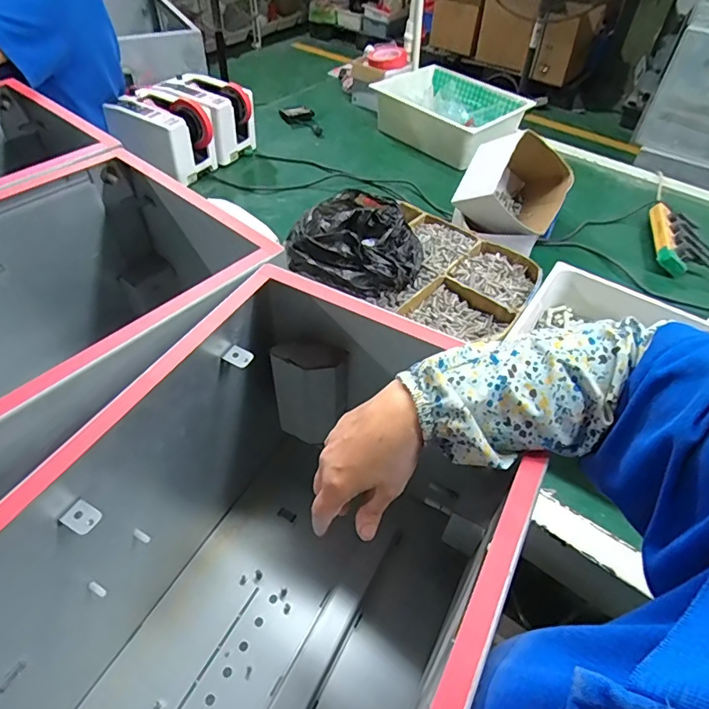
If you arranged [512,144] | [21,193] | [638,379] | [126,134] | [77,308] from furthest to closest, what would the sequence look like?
1. [126,134]
2. [512,144]
3. [77,308]
4. [21,193]
5. [638,379]

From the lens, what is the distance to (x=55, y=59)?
2.775ft

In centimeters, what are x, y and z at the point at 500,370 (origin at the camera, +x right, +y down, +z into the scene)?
(10.2, 1.1, 34.4)

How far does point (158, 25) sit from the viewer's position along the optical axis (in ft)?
5.02

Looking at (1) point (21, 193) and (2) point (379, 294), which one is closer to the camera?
(1) point (21, 193)

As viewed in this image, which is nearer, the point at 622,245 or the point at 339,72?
the point at 622,245

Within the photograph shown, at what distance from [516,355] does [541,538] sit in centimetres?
38.4

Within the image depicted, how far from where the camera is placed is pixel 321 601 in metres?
0.56

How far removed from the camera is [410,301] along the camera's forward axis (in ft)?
2.43

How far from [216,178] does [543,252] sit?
74.9 cm

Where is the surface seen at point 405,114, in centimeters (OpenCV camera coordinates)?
(12.9, -60.6, 124.1)

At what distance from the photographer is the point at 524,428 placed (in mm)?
341

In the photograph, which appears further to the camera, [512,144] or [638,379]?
[512,144]

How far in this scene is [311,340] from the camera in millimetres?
539

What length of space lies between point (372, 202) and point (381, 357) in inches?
16.96

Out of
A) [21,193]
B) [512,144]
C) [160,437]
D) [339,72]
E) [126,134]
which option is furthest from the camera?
[339,72]

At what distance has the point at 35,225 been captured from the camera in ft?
1.93

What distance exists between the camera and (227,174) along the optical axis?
1155 millimetres

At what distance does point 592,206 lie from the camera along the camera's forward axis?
113.5cm

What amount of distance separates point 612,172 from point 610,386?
113.3 cm

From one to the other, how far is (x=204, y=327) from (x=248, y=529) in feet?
0.95

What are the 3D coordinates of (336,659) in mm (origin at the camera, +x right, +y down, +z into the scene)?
(-20, 331, 532)

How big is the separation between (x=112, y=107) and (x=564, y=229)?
101.5cm
